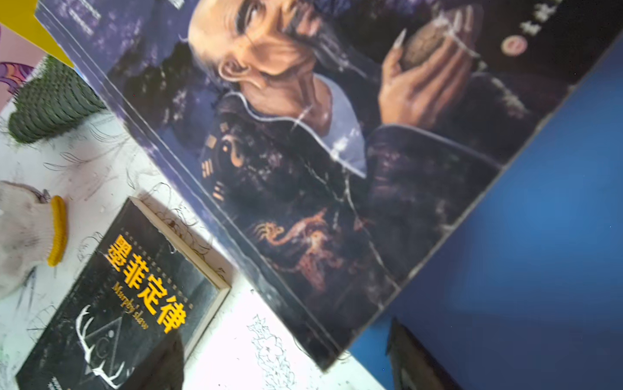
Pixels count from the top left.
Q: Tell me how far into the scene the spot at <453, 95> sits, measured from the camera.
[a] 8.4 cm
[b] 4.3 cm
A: [a] 8.4 cm
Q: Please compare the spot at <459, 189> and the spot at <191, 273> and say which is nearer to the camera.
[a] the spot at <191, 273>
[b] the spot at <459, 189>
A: [b] the spot at <459, 189>
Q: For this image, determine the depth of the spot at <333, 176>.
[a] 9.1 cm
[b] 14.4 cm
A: [a] 9.1 cm
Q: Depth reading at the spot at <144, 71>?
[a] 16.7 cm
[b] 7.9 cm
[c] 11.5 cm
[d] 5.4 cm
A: [c] 11.5 cm
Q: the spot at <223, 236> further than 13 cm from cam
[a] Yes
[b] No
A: [b] No
